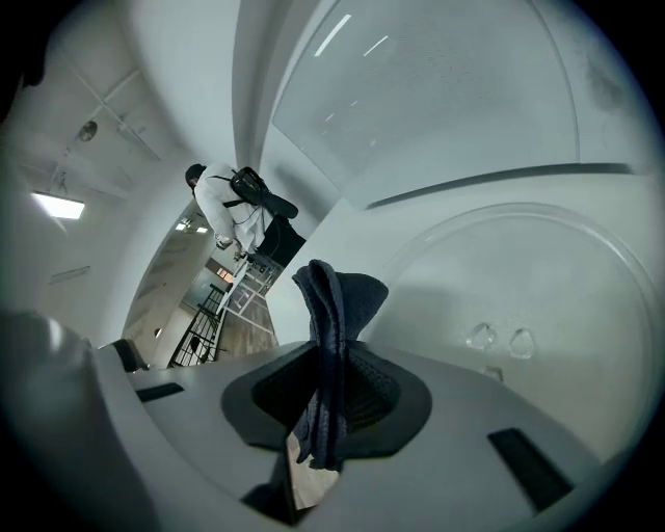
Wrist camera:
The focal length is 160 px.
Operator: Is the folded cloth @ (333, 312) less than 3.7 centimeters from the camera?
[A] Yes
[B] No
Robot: [B]
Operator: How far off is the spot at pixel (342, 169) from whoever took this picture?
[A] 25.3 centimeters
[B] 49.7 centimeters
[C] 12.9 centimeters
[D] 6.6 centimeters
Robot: [A]
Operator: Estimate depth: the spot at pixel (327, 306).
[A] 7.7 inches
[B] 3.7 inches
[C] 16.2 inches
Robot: [B]
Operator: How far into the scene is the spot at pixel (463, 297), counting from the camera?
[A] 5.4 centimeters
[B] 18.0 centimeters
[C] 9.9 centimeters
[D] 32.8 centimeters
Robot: [C]
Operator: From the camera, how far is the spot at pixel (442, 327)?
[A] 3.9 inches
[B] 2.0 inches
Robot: [A]
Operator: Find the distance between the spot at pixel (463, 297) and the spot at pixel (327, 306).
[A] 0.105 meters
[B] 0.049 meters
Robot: [A]
